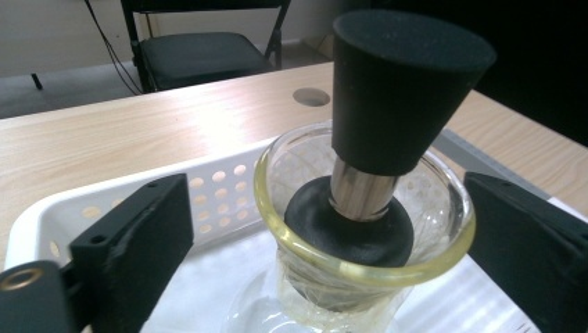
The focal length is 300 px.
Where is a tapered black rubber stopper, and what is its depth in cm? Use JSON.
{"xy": [413, 61], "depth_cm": 4.1}
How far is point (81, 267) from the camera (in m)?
0.061
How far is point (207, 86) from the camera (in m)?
0.395
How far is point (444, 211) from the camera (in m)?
0.068
